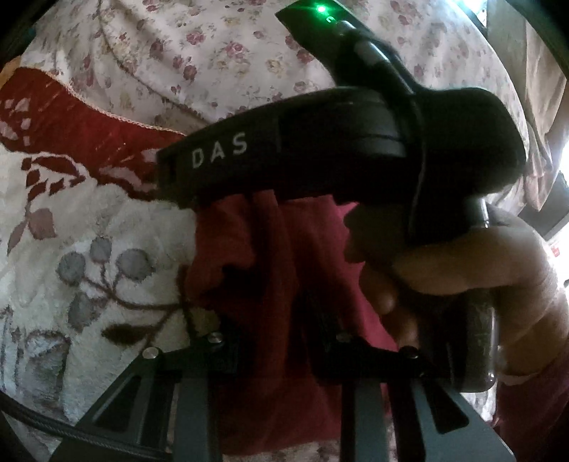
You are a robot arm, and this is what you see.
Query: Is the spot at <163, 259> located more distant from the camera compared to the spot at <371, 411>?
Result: yes
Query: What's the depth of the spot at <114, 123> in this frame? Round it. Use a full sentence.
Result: As far as I can tell, the spot at <114, 123> is 8 inches from the camera.
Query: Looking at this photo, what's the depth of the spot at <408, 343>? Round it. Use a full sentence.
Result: As far as I can tell, the spot at <408, 343> is 3 inches from the camera.
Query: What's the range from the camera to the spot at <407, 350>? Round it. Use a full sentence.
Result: The spot at <407, 350> appears at a camera distance of 3 inches.
